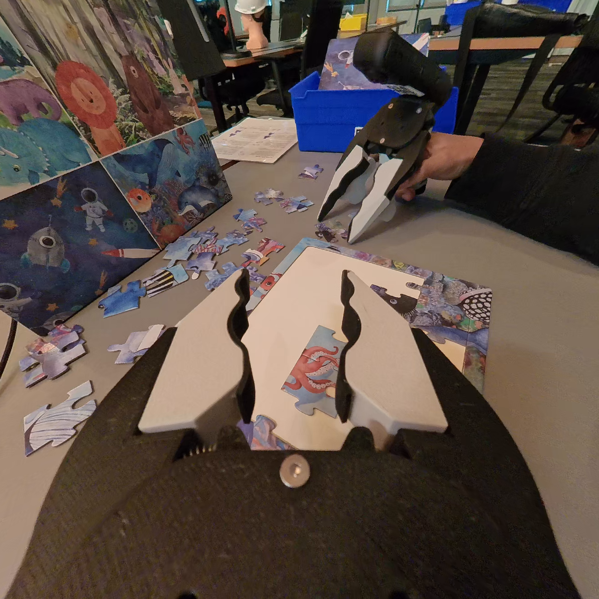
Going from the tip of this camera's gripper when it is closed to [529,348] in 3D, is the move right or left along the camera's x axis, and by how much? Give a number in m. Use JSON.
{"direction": "right", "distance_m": 0.192}

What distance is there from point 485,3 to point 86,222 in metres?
1.744

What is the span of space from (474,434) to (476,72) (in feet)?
7.523

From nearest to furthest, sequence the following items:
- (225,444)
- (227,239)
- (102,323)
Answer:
1. (225,444)
2. (102,323)
3. (227,239)

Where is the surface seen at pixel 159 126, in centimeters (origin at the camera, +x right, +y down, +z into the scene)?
(-16.6, -20.5, 29.7)

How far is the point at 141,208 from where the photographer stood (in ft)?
0.982

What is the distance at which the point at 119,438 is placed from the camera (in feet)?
0.194

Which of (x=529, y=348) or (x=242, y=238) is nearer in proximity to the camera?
(x=529, y=348)

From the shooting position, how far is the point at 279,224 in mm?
357

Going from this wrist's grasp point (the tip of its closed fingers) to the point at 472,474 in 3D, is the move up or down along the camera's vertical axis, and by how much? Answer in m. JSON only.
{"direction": "down", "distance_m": 0.052}

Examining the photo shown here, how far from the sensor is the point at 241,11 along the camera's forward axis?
2.037 meters

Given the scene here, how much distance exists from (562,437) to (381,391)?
19.2 centimetres

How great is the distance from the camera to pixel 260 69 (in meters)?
2.139

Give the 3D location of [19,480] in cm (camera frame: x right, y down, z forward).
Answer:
(-18.8, 12.1, 16.8)

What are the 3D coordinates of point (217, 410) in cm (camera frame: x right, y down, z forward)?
(-2.1, 2.9, 6.6)

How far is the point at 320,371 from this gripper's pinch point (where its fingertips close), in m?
0.093

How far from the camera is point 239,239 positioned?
0.336 metres

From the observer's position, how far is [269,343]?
22.8 centimetres

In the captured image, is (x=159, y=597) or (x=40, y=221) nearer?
(x=159, y=597)

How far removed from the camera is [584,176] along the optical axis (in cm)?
25.3

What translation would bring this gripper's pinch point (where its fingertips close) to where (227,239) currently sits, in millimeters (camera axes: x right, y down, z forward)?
(-96, -65, 183)

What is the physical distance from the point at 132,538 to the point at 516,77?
569.2 centimetres

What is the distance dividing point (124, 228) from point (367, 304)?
0.996 feet

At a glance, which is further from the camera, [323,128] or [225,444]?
[323,128]

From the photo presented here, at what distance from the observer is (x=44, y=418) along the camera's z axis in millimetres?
195

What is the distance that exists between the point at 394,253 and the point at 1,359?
1.299ft

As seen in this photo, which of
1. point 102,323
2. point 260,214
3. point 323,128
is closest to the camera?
point 102,323
